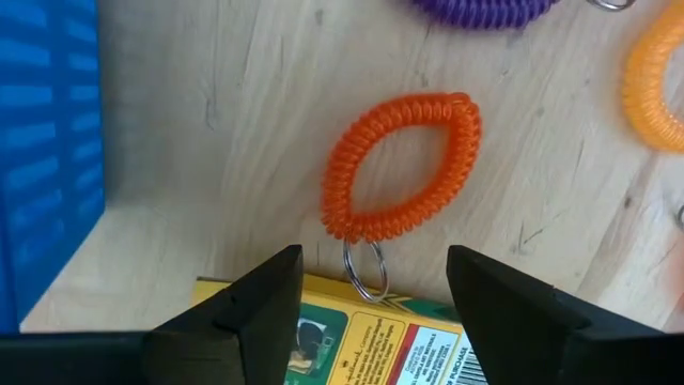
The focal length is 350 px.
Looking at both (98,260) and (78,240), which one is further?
(98,260)

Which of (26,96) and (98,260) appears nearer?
(26,96)

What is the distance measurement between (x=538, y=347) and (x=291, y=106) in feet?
0.286

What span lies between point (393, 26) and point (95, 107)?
0.088m

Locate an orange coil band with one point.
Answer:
(401, 166)

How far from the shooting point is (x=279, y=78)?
0.103 meters

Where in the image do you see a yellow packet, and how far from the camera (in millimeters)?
(363, 327), 120 millimeters

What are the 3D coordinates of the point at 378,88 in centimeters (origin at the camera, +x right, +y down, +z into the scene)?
(1.0, -3.3, 10.7)

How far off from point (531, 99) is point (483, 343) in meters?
0.078

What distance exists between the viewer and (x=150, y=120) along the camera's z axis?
0.336ft

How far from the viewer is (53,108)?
0.071 metres

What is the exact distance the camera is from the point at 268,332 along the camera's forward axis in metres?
0.073

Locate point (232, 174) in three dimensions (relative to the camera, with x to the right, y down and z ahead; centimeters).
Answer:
(-3.6, -0.7, 11.0)

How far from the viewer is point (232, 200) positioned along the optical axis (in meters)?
0.112

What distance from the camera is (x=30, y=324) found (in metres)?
0.117

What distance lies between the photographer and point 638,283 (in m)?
0.140

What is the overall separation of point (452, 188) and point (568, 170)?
45mm

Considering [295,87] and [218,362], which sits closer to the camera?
[218,362]

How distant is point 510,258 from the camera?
13.0 cm
